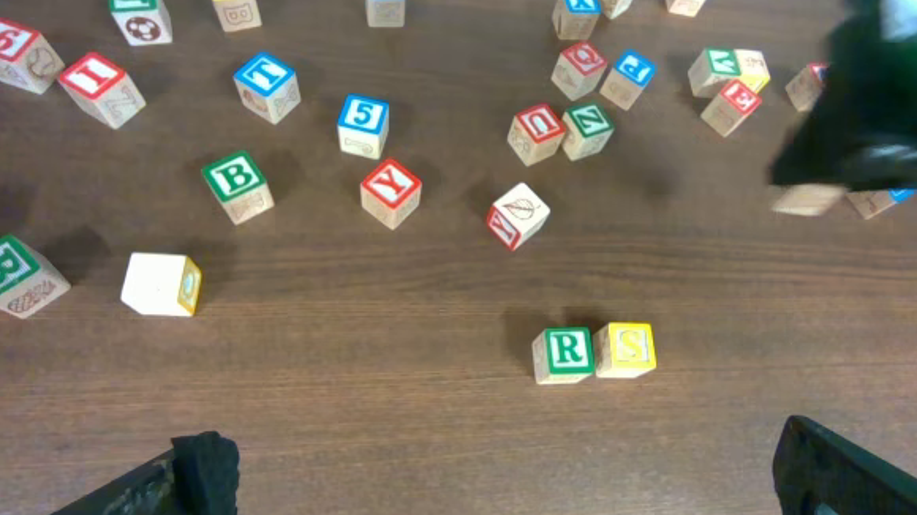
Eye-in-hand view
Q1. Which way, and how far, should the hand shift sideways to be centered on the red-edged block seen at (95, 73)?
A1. Left by 0.261 metres.

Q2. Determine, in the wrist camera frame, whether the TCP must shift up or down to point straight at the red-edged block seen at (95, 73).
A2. Up.

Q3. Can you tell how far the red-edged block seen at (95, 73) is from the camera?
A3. About 0.336 metres.

